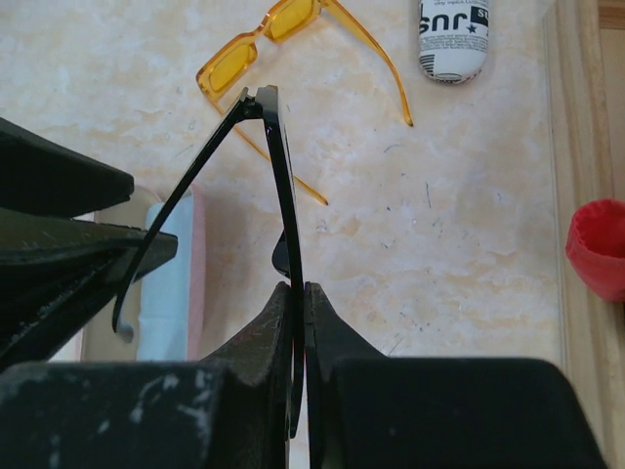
Q1. camera to pixel (480, 21) distance pls
Roughly is fine.
A1. About 0.34 m.

Q2. What's the straight distance from pixel (235, 127) over to pixel (63, 342)? Roughly is fine.
A2. About 0.26 m.

Q3. Need the closer of pixel (63, 342) and pixel (235, 127) to the camera.
A3. Pixel (63, 342).

